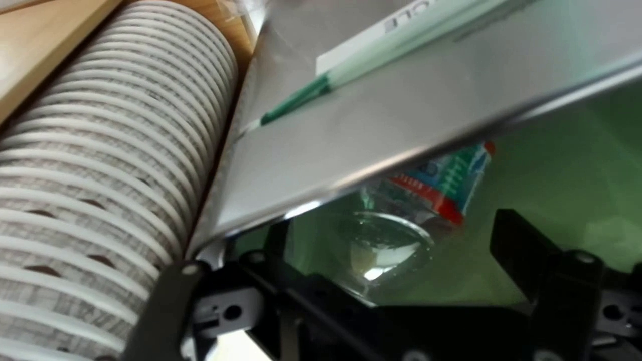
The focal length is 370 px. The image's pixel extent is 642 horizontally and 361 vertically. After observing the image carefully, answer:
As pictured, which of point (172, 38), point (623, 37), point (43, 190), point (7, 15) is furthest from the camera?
point (7, 15)

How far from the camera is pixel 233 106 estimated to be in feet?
0.822

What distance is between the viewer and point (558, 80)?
0.073 metres

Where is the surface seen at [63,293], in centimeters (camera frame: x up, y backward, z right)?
(-3.4, -11.2, -7.9)

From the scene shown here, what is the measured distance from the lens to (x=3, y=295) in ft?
0.339

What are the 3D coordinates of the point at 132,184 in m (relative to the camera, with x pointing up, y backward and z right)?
(-0.001, -0.145, -0.075)

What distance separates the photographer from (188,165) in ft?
0.580

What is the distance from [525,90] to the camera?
0.251 feet

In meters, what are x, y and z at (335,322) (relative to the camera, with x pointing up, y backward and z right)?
(-0.031, -0.081, 0.003)

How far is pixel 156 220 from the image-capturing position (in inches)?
5.79

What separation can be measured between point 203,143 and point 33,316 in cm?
11.2

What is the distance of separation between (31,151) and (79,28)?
0.284 feet

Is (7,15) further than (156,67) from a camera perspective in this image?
Yes

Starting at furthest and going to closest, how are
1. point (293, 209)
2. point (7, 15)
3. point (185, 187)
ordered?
point (7, 15) → point (185, 187) → point (293, 209)

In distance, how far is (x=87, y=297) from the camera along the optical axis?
4.52 inches

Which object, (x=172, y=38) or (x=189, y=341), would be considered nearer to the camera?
(x=189, y=341)

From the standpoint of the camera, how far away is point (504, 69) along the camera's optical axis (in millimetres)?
83

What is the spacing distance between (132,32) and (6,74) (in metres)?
0.065

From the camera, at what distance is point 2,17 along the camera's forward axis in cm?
24.2

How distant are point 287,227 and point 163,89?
101 millimetres

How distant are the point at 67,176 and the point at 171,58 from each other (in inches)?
3.72

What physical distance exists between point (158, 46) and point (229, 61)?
0.179ft

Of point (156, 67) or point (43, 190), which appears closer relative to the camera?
point (43, 190)
